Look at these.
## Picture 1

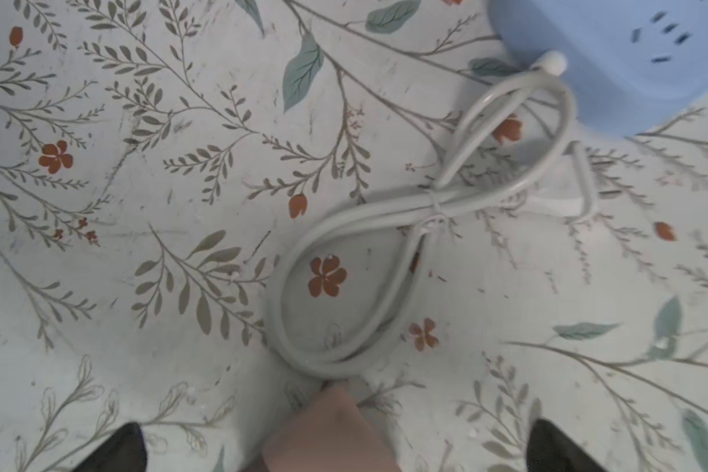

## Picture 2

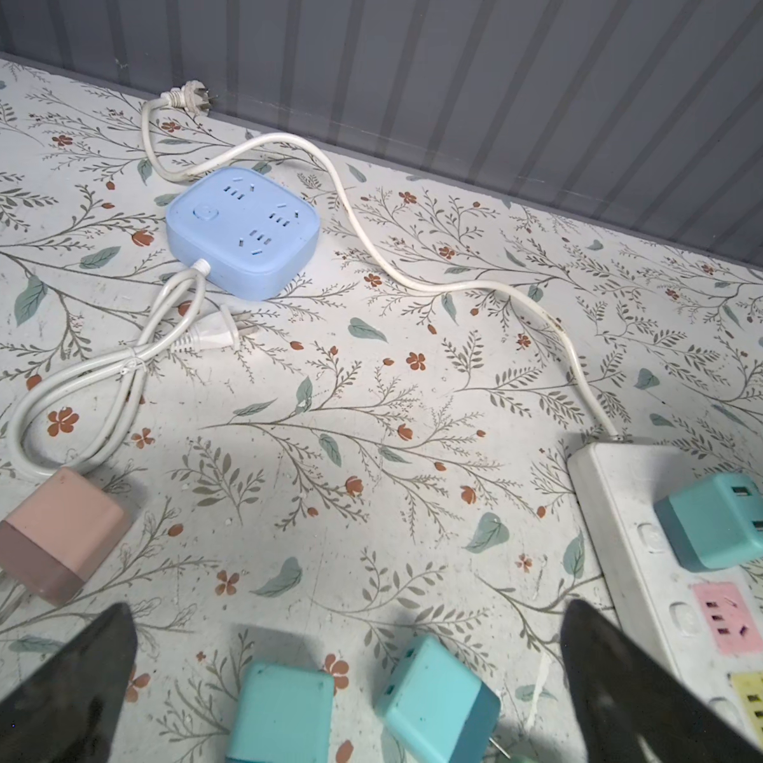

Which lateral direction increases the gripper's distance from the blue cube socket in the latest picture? right
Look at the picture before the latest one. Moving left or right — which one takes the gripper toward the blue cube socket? right
